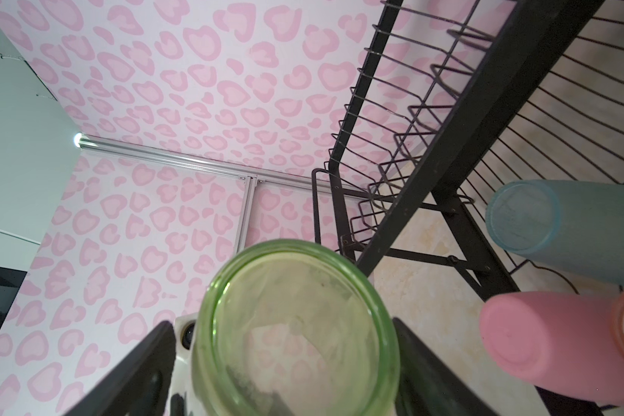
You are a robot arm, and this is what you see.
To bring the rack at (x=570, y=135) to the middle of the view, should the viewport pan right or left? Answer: right
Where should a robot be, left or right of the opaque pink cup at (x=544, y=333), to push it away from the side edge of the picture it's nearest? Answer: right
